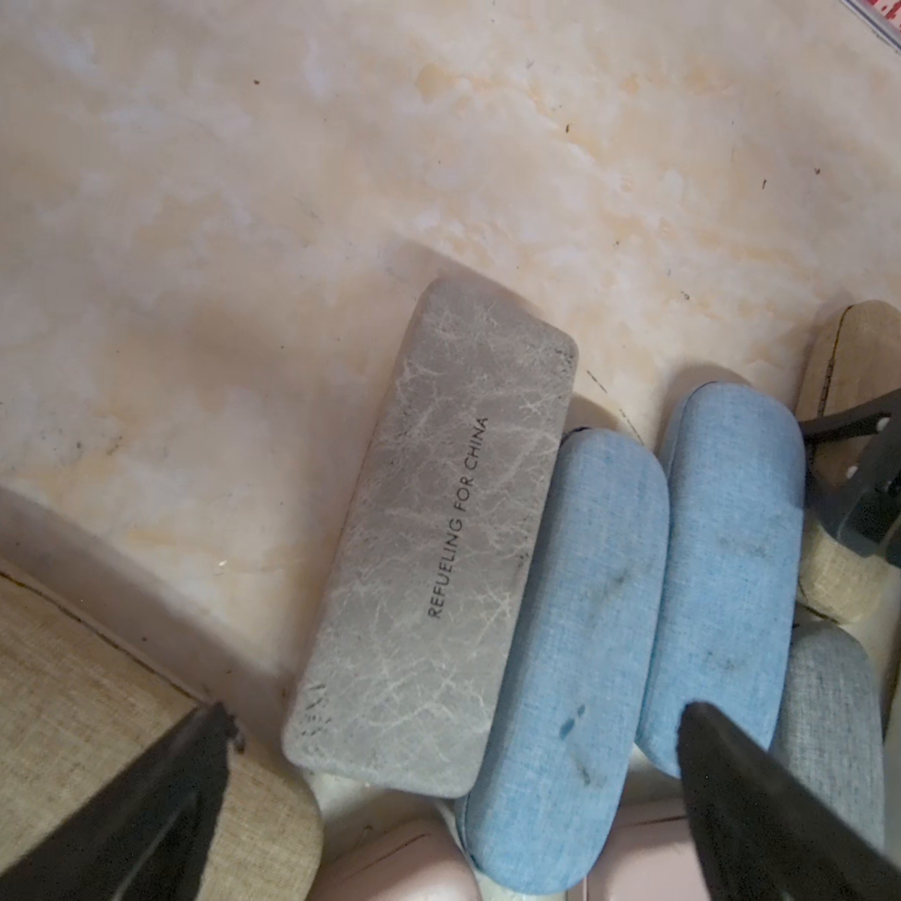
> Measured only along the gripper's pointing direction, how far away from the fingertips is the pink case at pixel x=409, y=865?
2.6 cm.
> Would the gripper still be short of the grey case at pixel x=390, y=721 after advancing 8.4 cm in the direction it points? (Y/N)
N.
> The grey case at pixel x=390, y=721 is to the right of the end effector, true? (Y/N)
N.
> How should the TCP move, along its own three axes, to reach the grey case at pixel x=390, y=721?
Left by 1.7 cm, then down by 5.4 cm, then forward by 4.2 cm.
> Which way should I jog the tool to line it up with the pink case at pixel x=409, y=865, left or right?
Left.
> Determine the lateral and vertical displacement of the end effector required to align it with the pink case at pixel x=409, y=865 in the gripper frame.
Left by 1.2 cm, then down by 9.8 cm.
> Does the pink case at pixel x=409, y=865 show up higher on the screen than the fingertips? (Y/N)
N.
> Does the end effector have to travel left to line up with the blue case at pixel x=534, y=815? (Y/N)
N.
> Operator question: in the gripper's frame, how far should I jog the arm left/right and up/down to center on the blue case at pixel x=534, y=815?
Right by 2.9 cm, then down by 9.0 cm.
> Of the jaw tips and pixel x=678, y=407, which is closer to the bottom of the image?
The jaw tips.
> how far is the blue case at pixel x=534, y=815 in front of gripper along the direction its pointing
3.6 cm.
